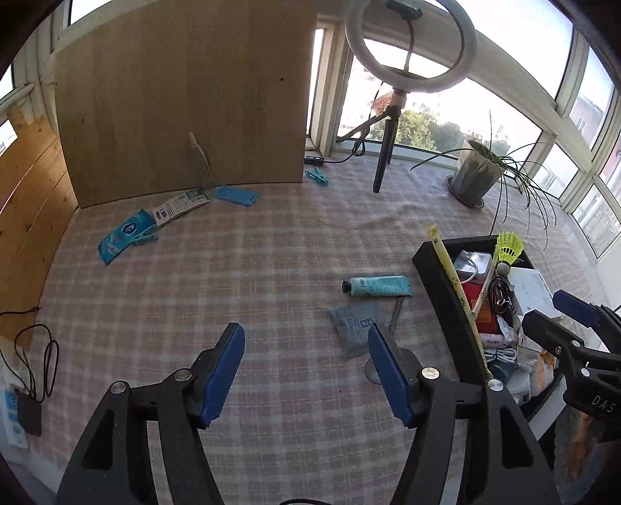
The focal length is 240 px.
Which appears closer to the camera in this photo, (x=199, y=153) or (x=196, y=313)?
(x=196, y=313)

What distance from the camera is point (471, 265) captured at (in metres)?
0.33

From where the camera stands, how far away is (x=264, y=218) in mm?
394

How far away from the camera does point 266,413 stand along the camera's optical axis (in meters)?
0.23

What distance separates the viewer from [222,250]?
0.35 meters

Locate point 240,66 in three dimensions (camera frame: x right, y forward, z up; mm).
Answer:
(-110, 280, 324)

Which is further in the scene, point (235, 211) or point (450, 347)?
point (235, 211)

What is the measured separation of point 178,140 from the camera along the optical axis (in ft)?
1.13

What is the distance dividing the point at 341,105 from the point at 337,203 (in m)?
0.23

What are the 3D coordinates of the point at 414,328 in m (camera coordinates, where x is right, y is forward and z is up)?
(0.154, 0.308, -0.093)

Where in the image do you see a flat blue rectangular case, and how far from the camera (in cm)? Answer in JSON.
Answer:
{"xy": [236, 195], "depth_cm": 41.4}

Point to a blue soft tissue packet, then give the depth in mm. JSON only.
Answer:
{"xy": [122, 237], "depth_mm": 330}

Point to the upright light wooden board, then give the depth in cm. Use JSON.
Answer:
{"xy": [183, 97], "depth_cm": 29.4}

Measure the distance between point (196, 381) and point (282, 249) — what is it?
29.7cm

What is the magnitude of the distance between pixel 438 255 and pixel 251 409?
1.088 feet

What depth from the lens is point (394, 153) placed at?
0.57m

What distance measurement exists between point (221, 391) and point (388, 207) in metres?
0.45

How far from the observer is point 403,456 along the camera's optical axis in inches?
8.00

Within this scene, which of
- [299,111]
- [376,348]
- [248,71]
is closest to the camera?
[376,348]

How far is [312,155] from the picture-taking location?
0.52 meters
